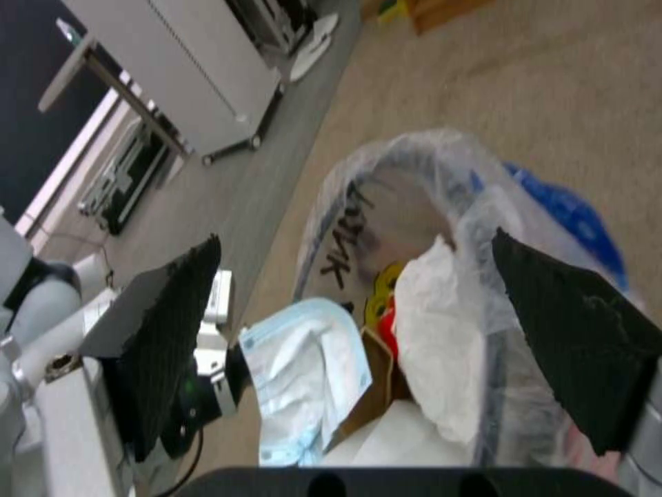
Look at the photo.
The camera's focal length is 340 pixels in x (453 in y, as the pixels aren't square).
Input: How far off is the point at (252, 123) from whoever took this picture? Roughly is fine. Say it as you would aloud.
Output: One hundred sixty-two centimetres.
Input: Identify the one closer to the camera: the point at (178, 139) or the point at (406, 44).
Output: The point at (406, 44).
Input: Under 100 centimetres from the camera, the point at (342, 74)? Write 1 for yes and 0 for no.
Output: 0
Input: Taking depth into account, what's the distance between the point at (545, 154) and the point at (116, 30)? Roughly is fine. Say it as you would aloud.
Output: One hundred sixty-seven centimetres.
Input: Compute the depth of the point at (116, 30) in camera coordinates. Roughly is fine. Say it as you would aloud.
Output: One hundred forty-six centimetres.
